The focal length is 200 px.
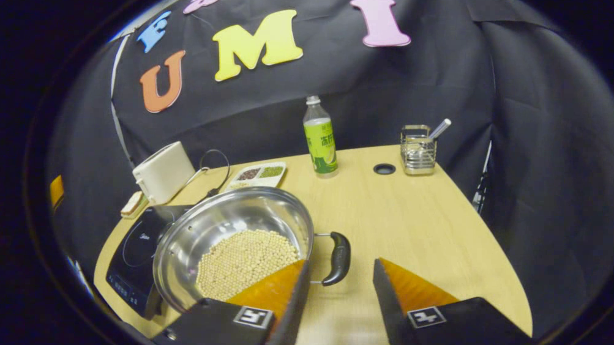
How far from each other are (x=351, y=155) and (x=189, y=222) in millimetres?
468

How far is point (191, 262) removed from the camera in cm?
28.0

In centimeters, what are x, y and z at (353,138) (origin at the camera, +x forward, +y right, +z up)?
(71.8, 17.1, 14.7)

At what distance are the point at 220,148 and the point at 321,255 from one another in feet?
2.34

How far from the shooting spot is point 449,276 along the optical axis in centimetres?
17.1

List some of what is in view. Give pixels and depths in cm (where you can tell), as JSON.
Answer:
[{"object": "tabletop", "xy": [436, 230], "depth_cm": 25.0}, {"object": "induction cooktop", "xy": [136, 249]}]

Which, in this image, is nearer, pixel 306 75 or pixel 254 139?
pixel 306 75

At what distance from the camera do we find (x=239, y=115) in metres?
0.72

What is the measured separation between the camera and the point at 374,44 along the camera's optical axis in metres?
0.52

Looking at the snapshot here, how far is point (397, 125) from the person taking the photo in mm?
660

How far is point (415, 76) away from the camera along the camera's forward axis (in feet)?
1.81

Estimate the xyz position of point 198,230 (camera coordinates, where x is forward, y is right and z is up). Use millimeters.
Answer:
(326, -214, -119)

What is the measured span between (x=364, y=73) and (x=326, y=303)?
72.2cm

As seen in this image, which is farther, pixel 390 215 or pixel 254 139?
pixel 254 139

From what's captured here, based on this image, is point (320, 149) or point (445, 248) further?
point (320, 149)

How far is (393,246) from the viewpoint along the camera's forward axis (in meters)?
0.25

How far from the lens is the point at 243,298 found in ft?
0.28

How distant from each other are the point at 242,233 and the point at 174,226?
5.55 inches
